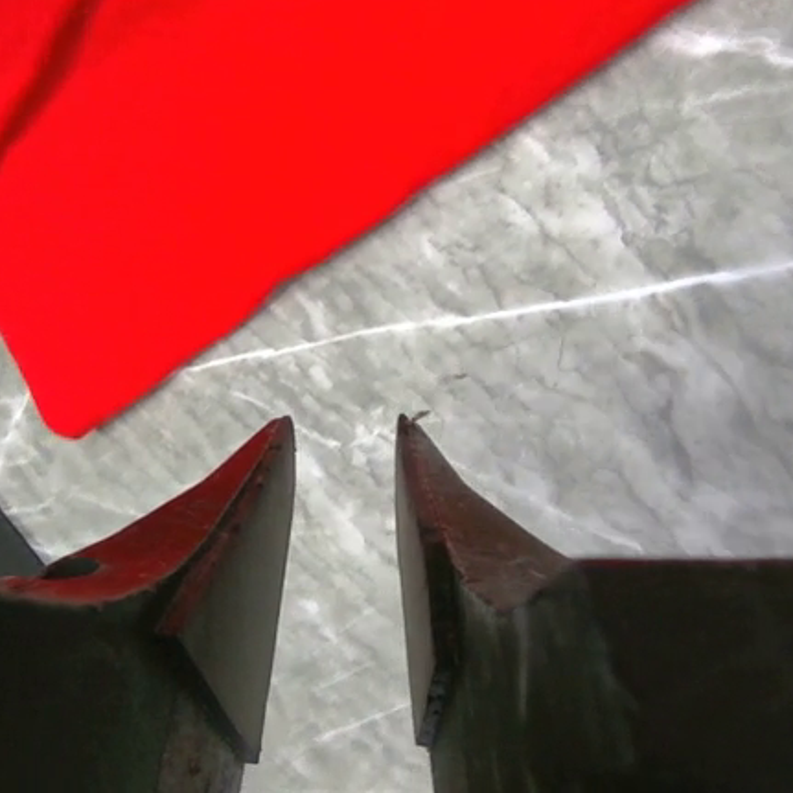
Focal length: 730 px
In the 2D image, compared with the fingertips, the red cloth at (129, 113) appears higher.
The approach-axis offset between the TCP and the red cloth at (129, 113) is 5 inches.
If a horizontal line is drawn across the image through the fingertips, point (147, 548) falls below it.
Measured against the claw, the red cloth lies left.
